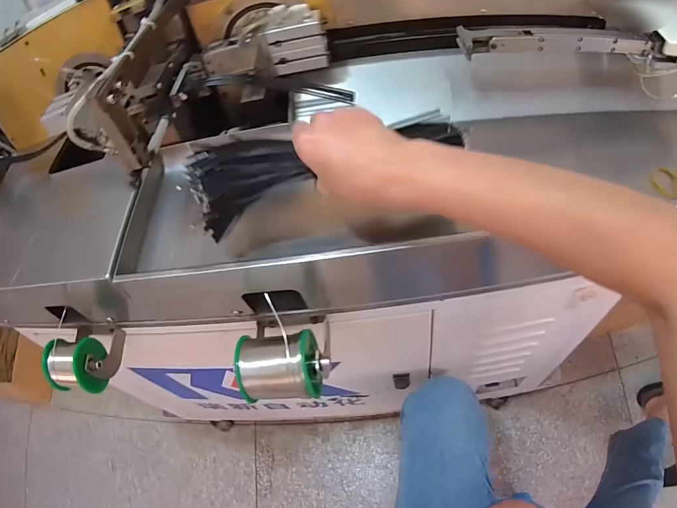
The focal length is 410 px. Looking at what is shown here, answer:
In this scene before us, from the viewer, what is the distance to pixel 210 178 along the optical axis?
345mm

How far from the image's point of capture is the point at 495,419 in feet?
3.33

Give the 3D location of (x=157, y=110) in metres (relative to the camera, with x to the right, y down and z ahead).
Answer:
(-0.219, -0.165, 0.425)

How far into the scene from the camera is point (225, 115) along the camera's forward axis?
0.55 meters

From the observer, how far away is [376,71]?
465mm

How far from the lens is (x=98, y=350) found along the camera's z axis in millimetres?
445

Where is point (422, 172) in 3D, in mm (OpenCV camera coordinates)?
(55, -54, 259)

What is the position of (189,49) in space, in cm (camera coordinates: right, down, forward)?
(-20.3, -26.3, 45.9)

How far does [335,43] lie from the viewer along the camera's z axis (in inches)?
19.32

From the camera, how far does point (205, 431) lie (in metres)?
1.12

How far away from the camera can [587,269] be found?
0.21m

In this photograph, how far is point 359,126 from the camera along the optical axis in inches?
11.35
